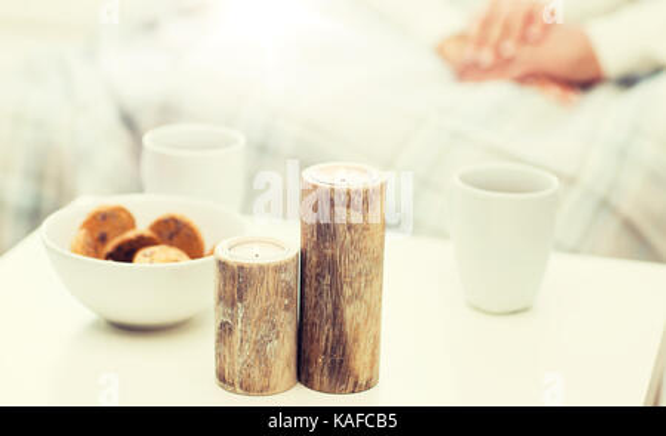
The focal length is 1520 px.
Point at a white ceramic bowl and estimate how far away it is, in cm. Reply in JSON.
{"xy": [139, 280], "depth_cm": 107.2}
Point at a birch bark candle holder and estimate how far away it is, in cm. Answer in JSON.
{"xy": [341, 278], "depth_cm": 102.5}
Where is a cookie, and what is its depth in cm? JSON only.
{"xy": [101, 229], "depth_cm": 115.0}
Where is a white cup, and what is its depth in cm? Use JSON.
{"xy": [502, 234], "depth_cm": 114.7}
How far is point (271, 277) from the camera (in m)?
1.008
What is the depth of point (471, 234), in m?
1.162
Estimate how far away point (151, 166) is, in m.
1.287
